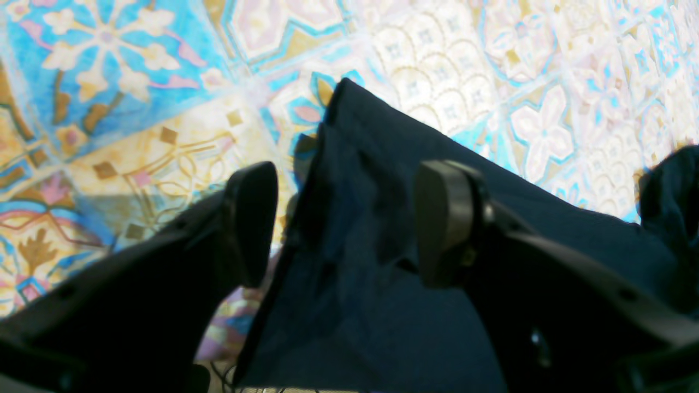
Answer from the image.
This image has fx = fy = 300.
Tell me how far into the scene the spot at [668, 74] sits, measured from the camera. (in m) It's roughly 0.344 m from the lens.
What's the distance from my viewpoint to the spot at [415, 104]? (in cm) I'd say 21.5 cm.
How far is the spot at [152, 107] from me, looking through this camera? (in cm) Approximately 15.5 cm.
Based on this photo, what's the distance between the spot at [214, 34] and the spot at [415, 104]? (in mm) roughly 134 mm
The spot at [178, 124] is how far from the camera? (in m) It's roughly 0.160 m from the lens.
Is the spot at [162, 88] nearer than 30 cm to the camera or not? yes
